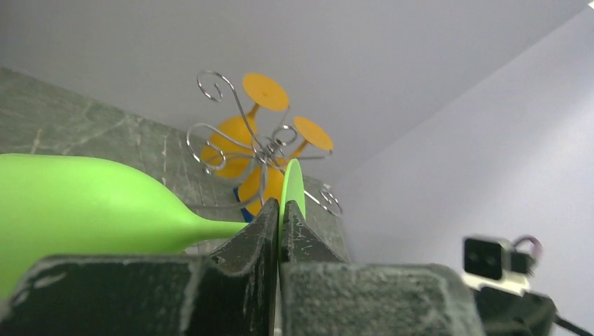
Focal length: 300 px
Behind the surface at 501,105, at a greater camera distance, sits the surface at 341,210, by 27 cm.
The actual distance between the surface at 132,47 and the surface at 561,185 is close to 97 cm.
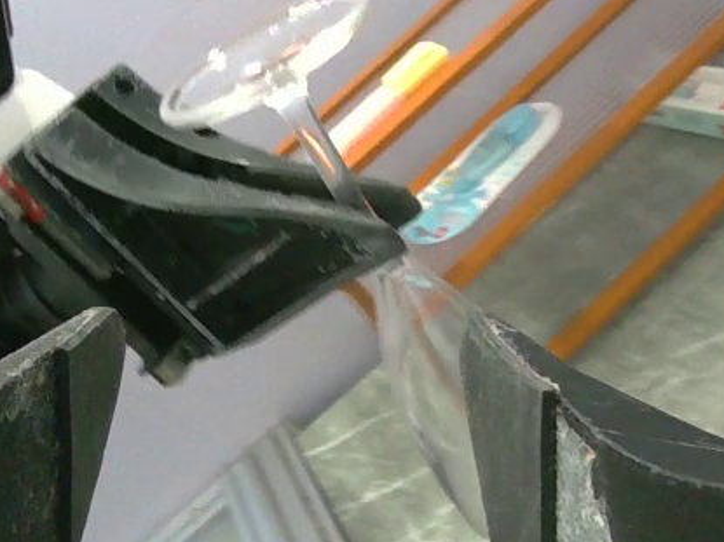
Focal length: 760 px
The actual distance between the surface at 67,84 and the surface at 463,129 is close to 36 cm.
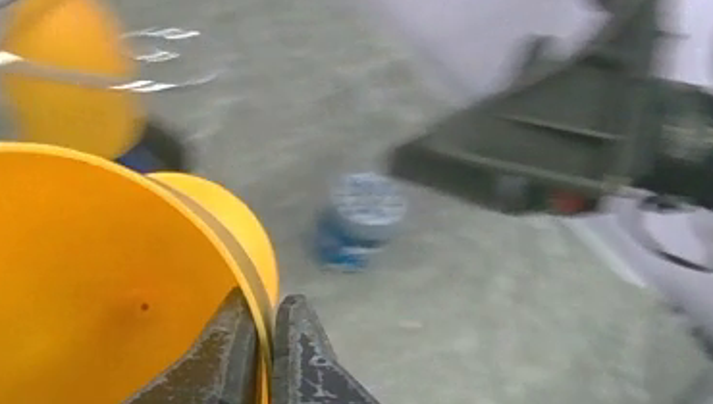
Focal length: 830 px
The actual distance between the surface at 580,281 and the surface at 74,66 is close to 56 cm.
